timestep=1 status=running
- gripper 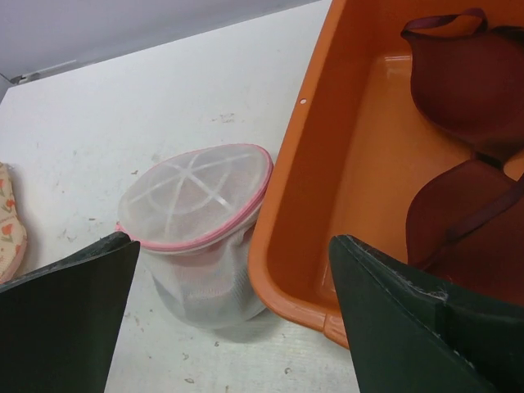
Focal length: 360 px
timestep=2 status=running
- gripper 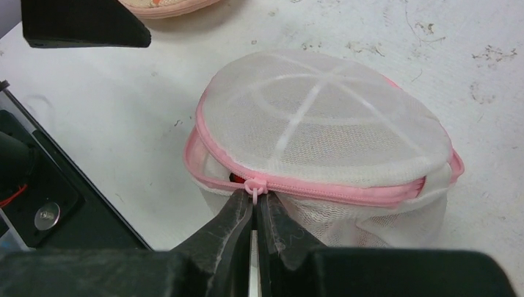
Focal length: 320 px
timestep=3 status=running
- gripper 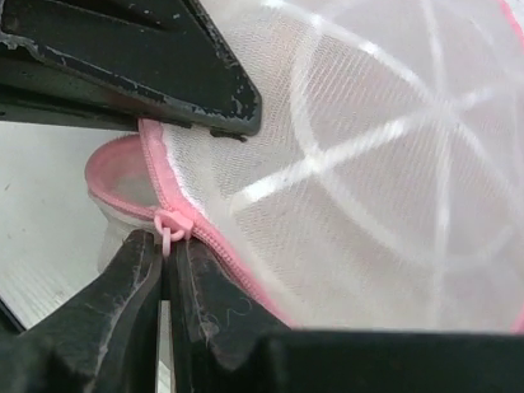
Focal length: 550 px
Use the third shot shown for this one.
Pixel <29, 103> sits 0.14 m from the camera.
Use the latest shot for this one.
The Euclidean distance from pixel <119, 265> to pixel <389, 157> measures 0.09 m.
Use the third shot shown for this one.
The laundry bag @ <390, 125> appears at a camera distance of 0.17 m.
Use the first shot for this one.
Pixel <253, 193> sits 0.31 m from the camera.
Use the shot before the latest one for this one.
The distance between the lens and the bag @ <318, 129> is 0.16 m.
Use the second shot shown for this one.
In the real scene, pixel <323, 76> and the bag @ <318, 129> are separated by 0.04 m, point to point.
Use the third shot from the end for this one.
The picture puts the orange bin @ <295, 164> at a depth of 0.31 m.
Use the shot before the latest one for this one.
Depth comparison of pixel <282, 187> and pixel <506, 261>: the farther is pixel <506, 261>.
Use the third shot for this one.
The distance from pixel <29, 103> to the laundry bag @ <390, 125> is 0.10 m.
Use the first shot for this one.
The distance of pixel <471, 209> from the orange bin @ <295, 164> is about 0.16 m.
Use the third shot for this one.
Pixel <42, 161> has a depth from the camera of 0.31 m.
